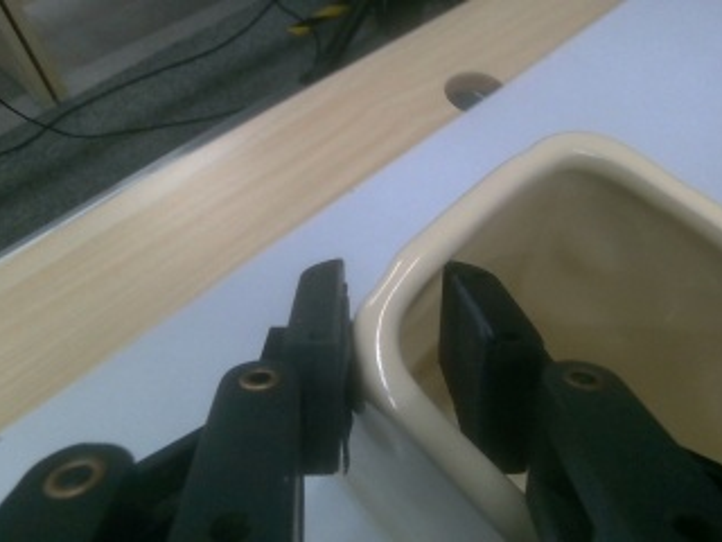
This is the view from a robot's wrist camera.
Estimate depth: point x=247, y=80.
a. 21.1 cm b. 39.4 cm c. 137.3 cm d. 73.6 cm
c
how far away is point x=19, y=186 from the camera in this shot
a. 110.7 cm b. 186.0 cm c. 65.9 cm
a
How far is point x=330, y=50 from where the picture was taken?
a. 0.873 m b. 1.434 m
b
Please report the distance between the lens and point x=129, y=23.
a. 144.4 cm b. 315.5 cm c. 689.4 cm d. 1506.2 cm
a
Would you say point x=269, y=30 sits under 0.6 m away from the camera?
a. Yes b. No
b
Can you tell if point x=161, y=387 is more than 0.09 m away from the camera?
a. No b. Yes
b
